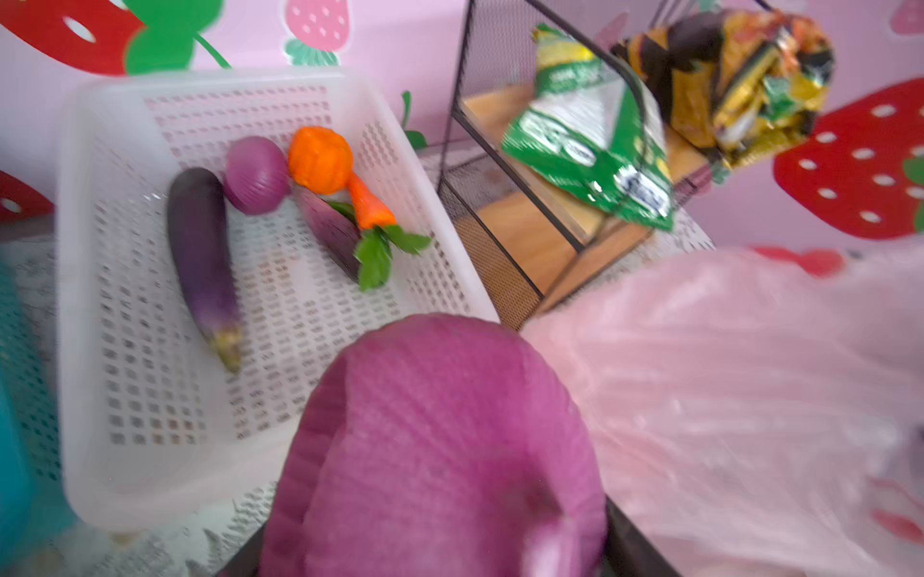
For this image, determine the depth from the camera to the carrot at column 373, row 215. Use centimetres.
approx. 31.6 centimetres
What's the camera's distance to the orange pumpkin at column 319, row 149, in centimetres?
approx. 33.8 centimetres
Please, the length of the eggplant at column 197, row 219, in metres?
approx. 0.178 metres
